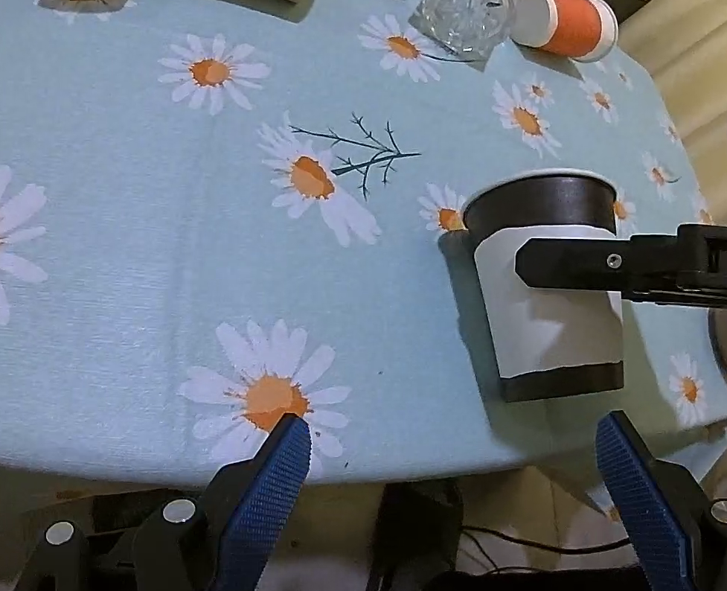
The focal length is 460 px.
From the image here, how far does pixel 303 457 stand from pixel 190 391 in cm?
5.5

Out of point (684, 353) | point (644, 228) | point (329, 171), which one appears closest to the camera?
point (329, 171)

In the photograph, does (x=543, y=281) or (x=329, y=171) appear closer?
(x=543, y=281)

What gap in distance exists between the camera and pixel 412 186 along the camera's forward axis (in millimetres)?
225

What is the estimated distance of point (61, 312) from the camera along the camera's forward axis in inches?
5.30

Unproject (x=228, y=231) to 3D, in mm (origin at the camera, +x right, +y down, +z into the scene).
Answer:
(-53, -24, 174)

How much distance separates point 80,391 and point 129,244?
0.181ft

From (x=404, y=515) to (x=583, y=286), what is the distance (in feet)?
1.593

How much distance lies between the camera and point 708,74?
2.655 ft

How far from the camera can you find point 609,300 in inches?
6.56

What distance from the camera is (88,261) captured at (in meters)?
0.145

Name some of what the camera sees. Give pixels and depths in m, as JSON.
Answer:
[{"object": "black-and-white cup", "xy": [553, 330], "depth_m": 0.166}, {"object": "table", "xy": [105, 220], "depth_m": 0.152}]

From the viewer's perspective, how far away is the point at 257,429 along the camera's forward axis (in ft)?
0.498

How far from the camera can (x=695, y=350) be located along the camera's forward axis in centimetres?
30.4

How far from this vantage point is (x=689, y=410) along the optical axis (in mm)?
273

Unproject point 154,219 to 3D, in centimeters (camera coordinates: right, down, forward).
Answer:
(-8.1, -2.8, 16.1)

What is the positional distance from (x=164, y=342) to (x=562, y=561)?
793mm

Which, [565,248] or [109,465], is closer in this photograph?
[109,465]
